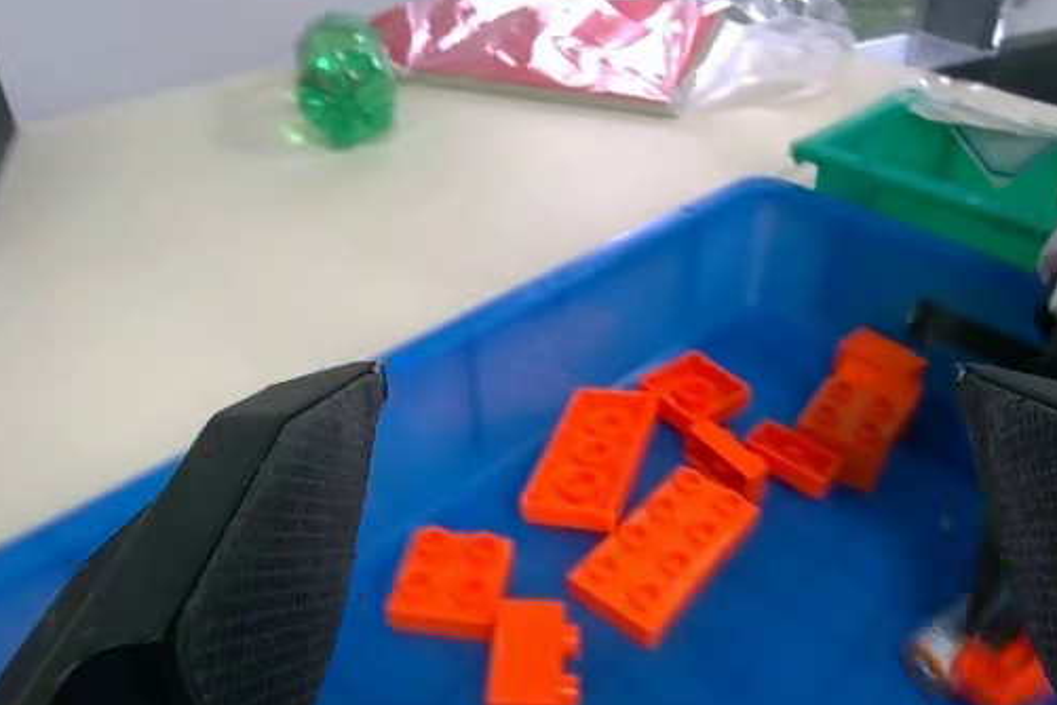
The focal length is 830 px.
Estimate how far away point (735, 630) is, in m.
0.229
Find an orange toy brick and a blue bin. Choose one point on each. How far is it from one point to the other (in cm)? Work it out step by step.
Orange toy brick: pixel (644, 575), depth ≈ 23.5 cm
Blue bin: pixel (760, 271), depth ≈ 36.1 cm
Difference in the image plane ≈ 11.3 cm
Depth difference = 36.1 - 23.5 = 12.6 cm
Total distance = √(difference in the image plane² + depth difference²) = √(11.3² + 12.6²) = 16.9 cm
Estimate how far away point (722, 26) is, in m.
0.637
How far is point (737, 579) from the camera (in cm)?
24.3
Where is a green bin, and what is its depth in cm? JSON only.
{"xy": [878, 174], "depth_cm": 32.5}
